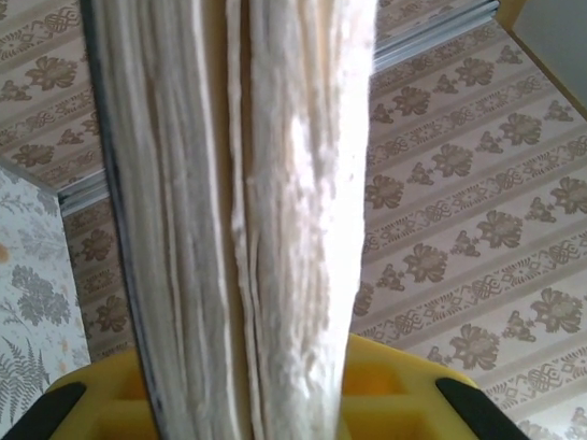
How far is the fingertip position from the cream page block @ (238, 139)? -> 0.058 meters
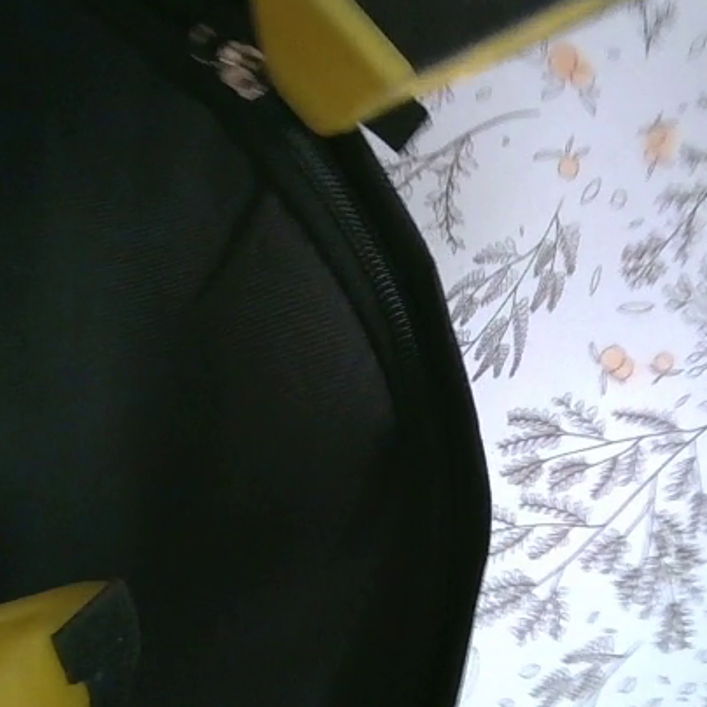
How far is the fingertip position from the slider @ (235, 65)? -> 0.114 meters
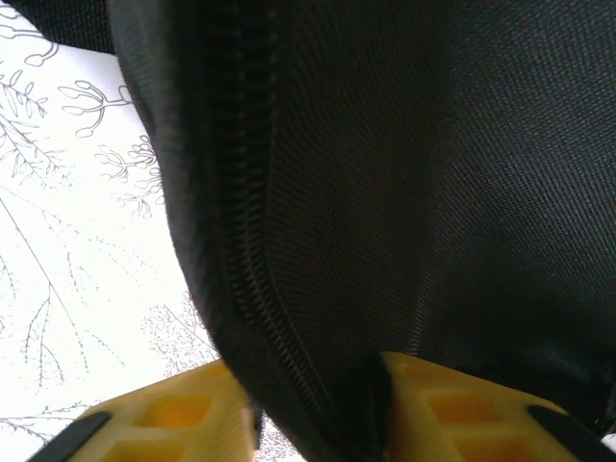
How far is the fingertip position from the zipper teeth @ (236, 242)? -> 0.046 meters
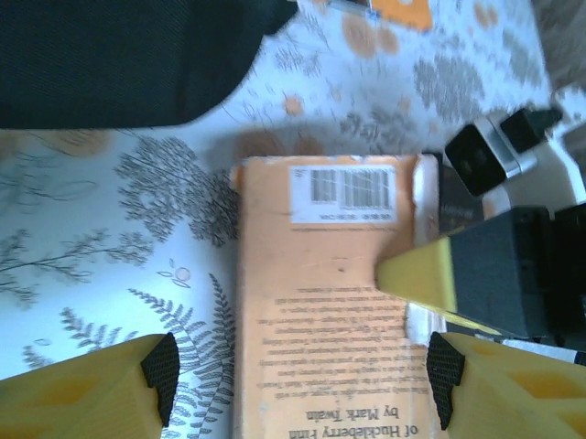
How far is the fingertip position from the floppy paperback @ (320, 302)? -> 0.089 meters
